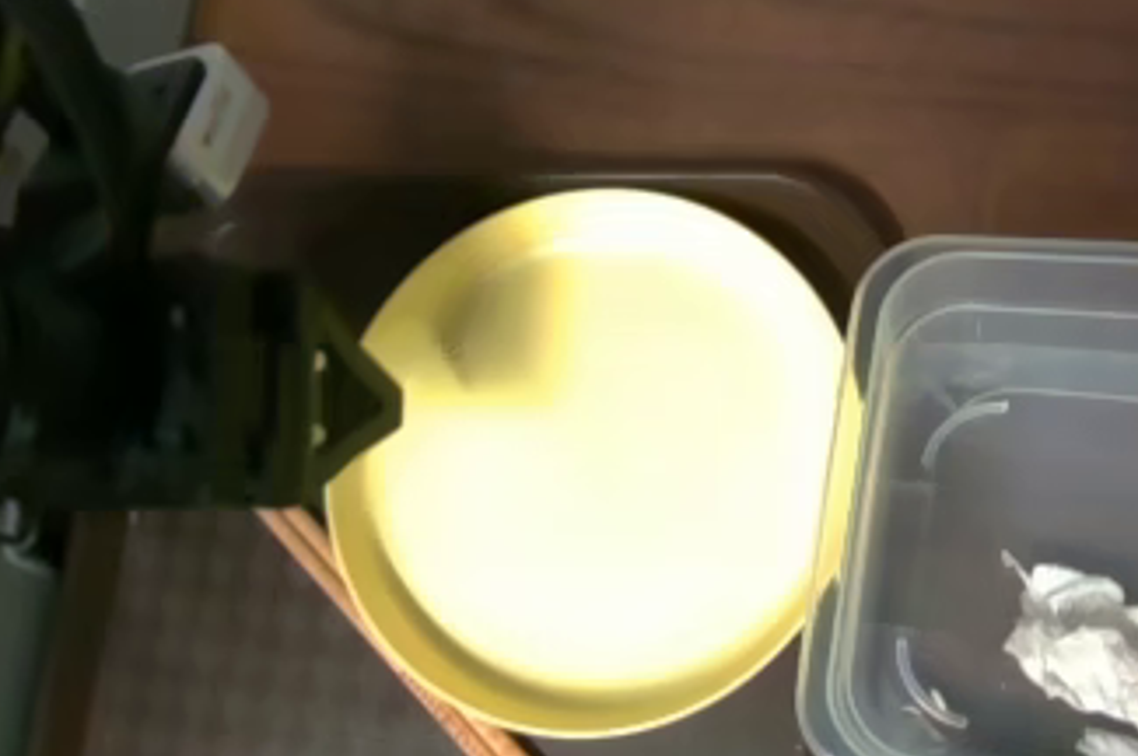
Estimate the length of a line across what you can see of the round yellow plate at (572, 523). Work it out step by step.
Physical size ≈ 18.9 cm
Edges: (540, 733), (623, 190)
Apparent size = √((623 − 540)² + (733 − 190)²) = 549 px
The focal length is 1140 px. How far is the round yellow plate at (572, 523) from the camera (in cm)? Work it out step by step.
Depth = focal length × physical size ÷ apparent size = 1140 × 18.9 ÷ 549 = 39.2 cm
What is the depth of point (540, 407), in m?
0.406
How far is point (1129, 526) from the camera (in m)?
0.337
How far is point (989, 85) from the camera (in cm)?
38.1
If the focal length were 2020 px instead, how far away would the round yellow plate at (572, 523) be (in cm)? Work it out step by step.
Depth = focal length × physical size ÷ apparent size = 2020 × 18.9 ÷ 549 = 69.5 cm
